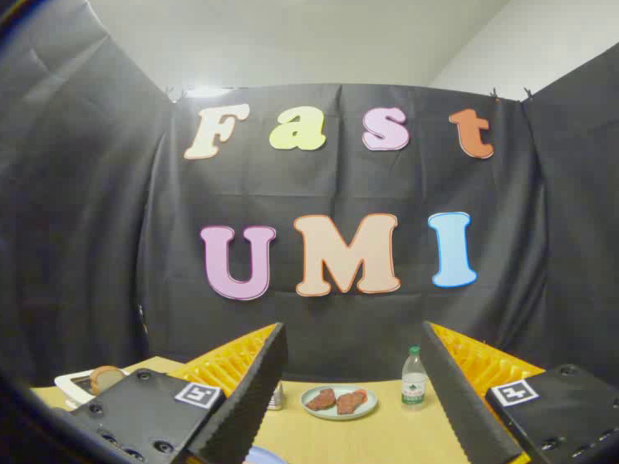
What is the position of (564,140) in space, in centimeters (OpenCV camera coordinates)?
(98.9, -41.9, 66.2)

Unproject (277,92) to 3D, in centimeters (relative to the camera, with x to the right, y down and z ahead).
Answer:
(-17.9, -74.2, 112.5)

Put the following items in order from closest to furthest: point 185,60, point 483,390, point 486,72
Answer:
point 483,390 → point 486,72 → point 185,60

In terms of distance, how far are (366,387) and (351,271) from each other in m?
0.453

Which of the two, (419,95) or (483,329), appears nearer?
(483,329)

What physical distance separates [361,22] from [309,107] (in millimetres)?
1452

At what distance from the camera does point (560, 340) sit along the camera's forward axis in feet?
1.963

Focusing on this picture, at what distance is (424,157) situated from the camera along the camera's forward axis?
943 millimetres

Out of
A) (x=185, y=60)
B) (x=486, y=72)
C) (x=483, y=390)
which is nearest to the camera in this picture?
(x=483, y=390)

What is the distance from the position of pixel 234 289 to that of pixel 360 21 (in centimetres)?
233.8

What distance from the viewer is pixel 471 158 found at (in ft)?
2.995

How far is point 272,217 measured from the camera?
100.7 centimetres

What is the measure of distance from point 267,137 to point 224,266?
0.620 meters

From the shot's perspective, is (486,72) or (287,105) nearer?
(287,105)

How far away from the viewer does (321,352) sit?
0.898 meters

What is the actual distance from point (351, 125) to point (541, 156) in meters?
0.850

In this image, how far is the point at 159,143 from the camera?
3.859 feet

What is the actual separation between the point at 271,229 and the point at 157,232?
0.543 metres

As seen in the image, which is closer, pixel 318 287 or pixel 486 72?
pixel 318 287

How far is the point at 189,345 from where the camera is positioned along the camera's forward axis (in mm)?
961

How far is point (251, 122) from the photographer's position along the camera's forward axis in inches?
43.55

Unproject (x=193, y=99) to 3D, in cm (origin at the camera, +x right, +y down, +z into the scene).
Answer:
(-66.9, -79.2, 121.4)

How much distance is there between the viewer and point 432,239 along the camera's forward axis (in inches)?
35.06
